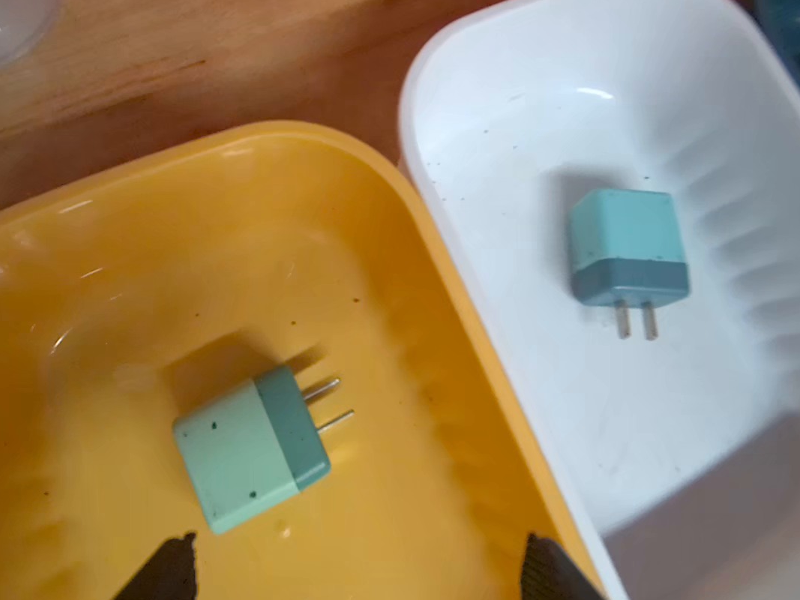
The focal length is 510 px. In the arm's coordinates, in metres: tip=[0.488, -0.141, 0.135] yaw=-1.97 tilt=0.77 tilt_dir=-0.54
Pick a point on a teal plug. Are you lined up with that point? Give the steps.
Teal plug: pixel (247, 442)
Spot straight below the gripper: (318, 498)
Error right in the image: about -0.027 m
Error up in the image: about 0.019 m
Image right, in the arm's axes = (cos(yaw), sin(yaw)) = (cos(-1.97), sin(-1.97)) = (-0.389, -0.921)
Image up, in the arm's axes = (-sin(yaw), cos(yaw)) = (0.921, -0.389)
Move = error right * image right + error up * image up = -0.027 * (-0.389, -0.921) + 0.019 * (0.921, -0.389) = (0.028, 0.017) m
Goal = tip + move = (0.488, -0.141) + (0.028, 0.017) = (0.516, -0.124) m
Length of the move = sqrt(0.028^2 + 0.017^2) = 0.033 m
Lined up (within 0.02 m)? 0.033 >= 0.02, so no
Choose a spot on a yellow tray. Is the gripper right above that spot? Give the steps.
Yellow tray: pixel (252, 248)
Spot straight below the gripper: (318, 498)
Error right in the image: about -0.030 m
Error up in the image: about 0.094 m
Image right, in the arm's axes = (cos(yaw), sin(yaw)) = (cos(-1.97), sin(-1.97)) = (-0.389, -0.921)
Image up, in the arm's axes = (-sin(yaw), cos(yaw)) = (0.921, -0.389)
Move = error right * image right + error up * image up = -0.030 * (-0.389, -0.921) + 0.094 * (0.921, -0.389) = (0.098, -0.009) m
Goal = tip + move = (0.488, -0.141) + (0.098, -0.009) = (0.586, -0.150) m
Length of the move = sqrt(0.098^2 + (-0.009)^2) = 0.098 m
Lined up (within 0.02 m)? 0.098 >= 0.02, so no
